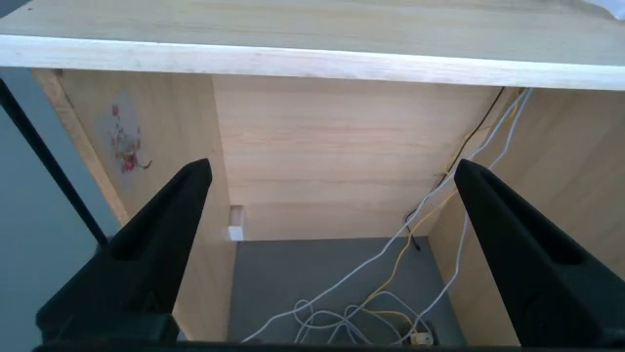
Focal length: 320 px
**Distance of pixel (402, 305) from the lens? In millimeters, please. Reply in plain English.**
Estimated at 1026 mm.

**What's the distance from my viewpoint to pixel (72, 110)? In millimeters, please. Reply in plain English.**
That's 232 mm.

**Pixel (335, 173) is it farther from camera than pixel (417, 272)?**
No.

